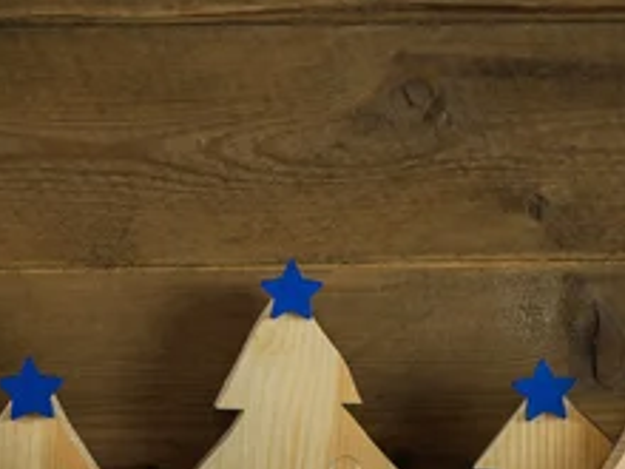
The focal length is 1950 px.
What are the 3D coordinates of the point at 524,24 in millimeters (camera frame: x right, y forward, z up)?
(162, 1483, 161)

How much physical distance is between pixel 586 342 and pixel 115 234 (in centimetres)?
37

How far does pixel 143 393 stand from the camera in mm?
1496

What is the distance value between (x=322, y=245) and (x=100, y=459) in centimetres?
24

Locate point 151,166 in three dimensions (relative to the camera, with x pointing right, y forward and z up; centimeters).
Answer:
(-12, 148, 5)

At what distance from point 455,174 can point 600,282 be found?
14cm

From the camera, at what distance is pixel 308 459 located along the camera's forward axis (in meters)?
1.43

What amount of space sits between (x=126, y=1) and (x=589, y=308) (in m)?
0.42

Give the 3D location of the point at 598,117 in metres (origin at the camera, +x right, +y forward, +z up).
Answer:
(0.22, 1.49, 0.09)

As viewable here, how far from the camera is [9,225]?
1480mm

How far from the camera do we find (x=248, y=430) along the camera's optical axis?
143 cm

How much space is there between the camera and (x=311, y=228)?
149 cm

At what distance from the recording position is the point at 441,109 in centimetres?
148

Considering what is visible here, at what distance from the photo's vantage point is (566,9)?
4.86 feet

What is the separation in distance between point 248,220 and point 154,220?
0.23ft

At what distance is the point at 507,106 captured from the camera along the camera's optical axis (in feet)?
4.87

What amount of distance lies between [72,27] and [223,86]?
0.12 meters

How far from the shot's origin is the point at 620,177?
58.7 inches
